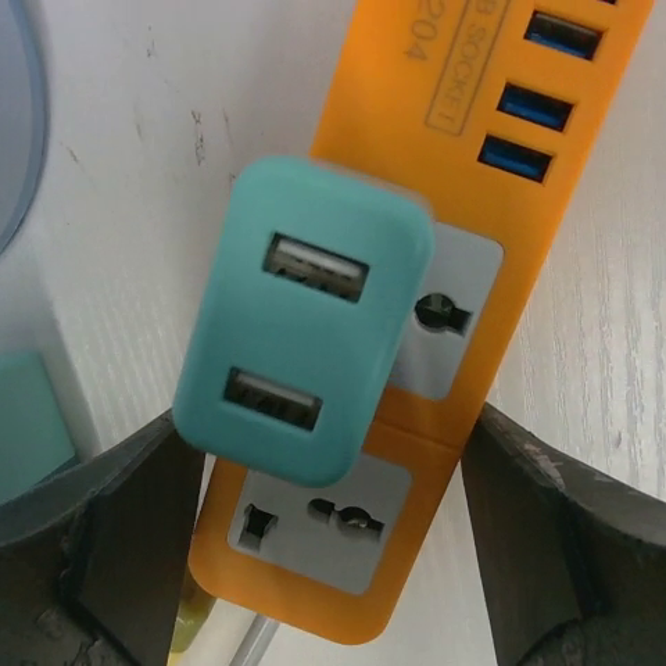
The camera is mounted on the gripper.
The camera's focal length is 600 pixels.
Measure the plug at pixel (323, 253) for me, longest side.
4.0 centimeters

Could you tell me the width of the plug at pixel (323, 253)?
2.5 centimeters

Distance of the plug at pixel (323, 253) from the lens?
7.4 centimeters

